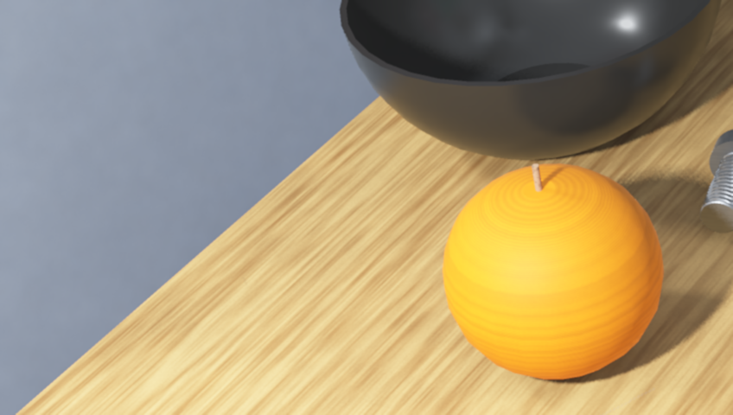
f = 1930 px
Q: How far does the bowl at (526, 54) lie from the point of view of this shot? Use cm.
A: 89 cm
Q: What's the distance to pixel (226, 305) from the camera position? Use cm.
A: 78 cm
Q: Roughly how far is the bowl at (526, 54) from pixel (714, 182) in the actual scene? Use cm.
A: 15 cm
